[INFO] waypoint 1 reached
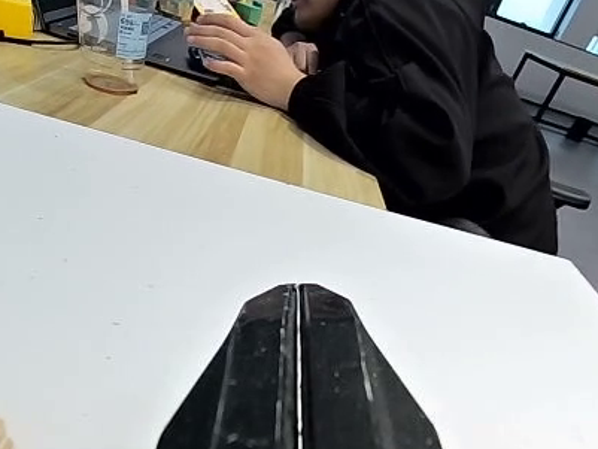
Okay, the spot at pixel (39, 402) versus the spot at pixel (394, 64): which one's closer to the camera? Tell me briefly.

Should be the spot at pixel (39, 402).

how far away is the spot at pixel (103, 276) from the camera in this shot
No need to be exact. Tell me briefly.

About 10 inches from the camera.

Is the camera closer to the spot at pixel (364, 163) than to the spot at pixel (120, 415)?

no

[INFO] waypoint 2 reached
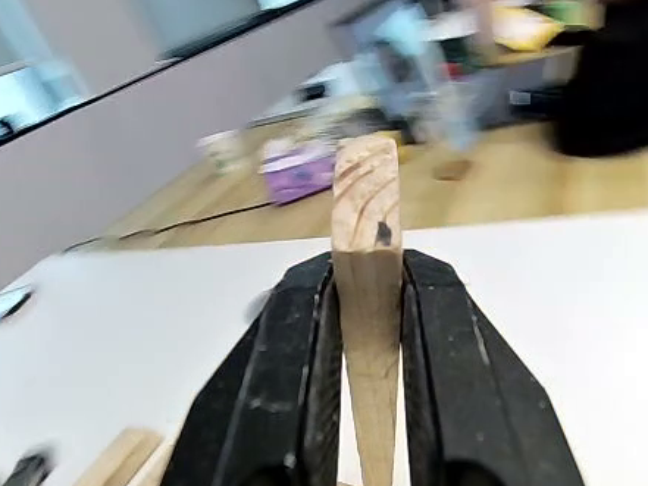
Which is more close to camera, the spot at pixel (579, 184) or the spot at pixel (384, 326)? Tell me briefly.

That would be the spot at pixel (384, 326).

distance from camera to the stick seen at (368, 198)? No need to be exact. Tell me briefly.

The camera is 3 inches from the stick seen at (368, 198).

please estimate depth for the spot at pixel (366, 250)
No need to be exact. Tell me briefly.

Somewhere near 3 inches.

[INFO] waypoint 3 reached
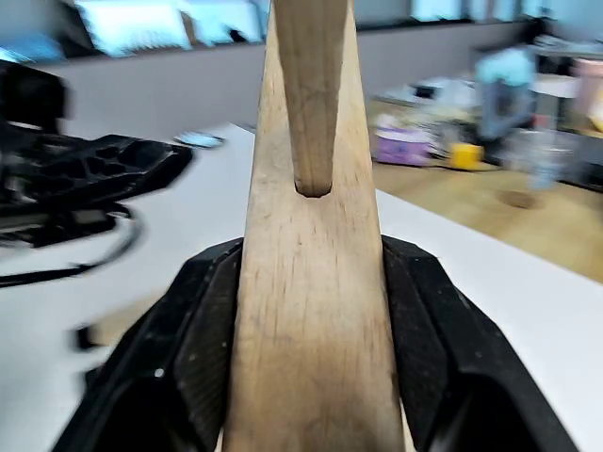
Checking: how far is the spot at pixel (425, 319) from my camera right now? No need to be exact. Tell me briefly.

2 inches or so.

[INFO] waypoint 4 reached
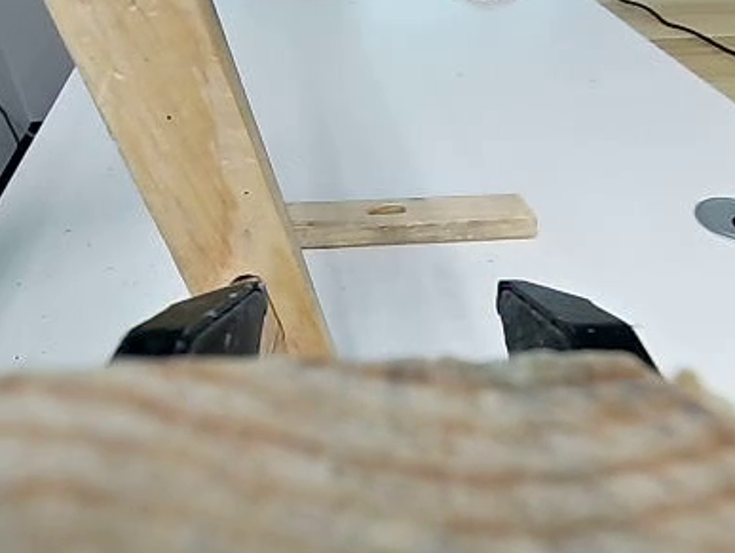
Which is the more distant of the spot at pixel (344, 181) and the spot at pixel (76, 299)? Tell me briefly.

The more distant is the spot at pixel (344, 181).

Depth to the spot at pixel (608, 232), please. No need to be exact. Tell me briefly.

It's roughly 18 inches from the lens.

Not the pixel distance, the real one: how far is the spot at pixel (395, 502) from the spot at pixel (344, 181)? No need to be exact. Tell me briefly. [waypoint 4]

Approximately 18 inches.

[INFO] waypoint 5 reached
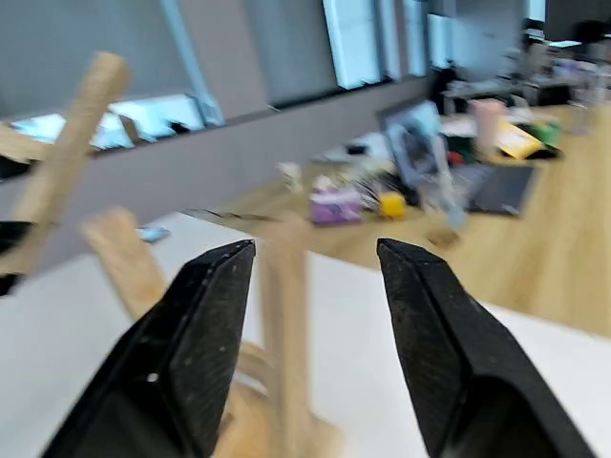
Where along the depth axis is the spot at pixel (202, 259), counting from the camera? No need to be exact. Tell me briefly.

The spot at pixel (202, 259) sits about 3 inches away.

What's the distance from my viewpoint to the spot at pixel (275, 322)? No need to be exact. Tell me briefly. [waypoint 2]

Close to 3 inches.

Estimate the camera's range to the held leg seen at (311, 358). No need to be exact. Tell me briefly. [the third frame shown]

It's about 3 inches away.

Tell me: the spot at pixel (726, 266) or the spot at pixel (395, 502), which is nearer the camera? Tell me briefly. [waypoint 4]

The spot at pixel (395, 502), it seems.

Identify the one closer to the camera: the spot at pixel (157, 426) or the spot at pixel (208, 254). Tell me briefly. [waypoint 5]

The spot at pixel (157, 426) is in front.

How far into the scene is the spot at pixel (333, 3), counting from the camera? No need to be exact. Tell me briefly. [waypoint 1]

I'd estimate 32 inches.

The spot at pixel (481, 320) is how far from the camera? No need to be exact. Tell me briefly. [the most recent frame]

Close to 2 inches.

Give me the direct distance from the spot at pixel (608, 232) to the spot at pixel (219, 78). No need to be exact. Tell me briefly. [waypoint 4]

Somewhere around 14 inches.

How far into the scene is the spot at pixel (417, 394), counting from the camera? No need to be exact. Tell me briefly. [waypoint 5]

I'd say 3 inches.

